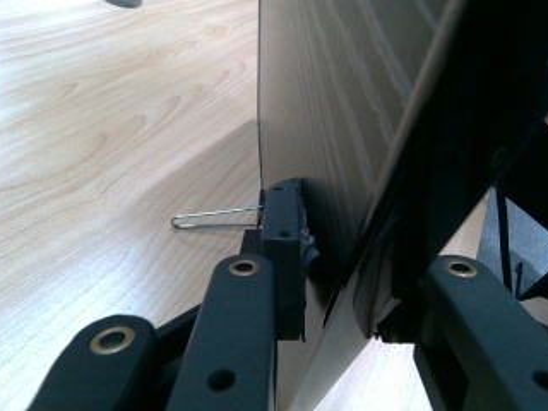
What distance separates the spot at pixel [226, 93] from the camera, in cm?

41 cm

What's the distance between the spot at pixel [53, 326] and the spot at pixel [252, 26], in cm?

45 cm

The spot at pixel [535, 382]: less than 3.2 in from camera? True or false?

True

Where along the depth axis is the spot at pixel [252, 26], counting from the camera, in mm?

521 mm

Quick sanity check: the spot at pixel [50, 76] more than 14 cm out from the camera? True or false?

True

